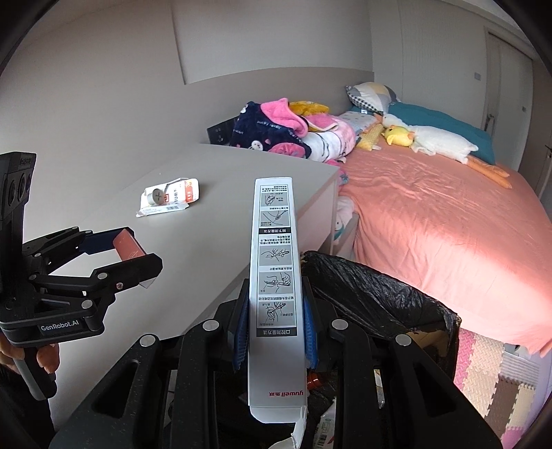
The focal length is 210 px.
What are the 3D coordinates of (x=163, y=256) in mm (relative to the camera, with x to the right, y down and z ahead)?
(-169, 35, 284)

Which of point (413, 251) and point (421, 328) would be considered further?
point (413, 251)

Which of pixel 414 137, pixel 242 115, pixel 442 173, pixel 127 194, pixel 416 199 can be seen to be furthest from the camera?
pixel 414 137

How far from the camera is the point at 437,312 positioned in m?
0.246

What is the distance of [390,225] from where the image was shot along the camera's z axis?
71.8 cm

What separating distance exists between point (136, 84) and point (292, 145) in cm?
50.0

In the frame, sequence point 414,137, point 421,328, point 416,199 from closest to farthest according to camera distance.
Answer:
1. point 421,328
2. point 416,199
3. point 414,137

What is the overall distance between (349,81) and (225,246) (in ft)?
6.172

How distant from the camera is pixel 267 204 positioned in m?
0.132

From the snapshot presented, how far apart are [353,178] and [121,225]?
862 millimetres

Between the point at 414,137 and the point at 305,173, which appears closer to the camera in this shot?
the point at 305,173

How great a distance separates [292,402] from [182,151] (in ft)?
2.328

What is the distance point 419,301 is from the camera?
0.892ft

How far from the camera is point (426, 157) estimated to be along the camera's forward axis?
1023 millimetres

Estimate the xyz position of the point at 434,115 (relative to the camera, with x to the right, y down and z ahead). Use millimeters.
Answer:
(1292, -958, 1168)

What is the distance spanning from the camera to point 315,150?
0.727 m

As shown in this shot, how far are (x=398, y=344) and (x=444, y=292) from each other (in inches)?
36.11

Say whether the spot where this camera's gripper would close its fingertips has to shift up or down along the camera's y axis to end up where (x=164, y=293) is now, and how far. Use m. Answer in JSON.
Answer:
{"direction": "down", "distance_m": 0.041}

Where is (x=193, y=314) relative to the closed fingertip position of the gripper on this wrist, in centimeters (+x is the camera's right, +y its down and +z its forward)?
(-9.5, 5.6, 8.5)

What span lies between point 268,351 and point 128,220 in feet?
1.401

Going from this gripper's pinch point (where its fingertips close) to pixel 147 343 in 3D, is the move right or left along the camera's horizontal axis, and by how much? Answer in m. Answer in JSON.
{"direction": "left", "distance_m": 0.050}

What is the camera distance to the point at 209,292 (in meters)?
0.234

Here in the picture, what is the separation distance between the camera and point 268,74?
749mm

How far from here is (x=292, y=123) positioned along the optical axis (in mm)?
607

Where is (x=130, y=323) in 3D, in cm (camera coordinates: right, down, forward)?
(-18.5, 11.5, 20.5)

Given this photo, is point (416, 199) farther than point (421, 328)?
Yes

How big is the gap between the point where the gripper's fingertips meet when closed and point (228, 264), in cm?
14.7
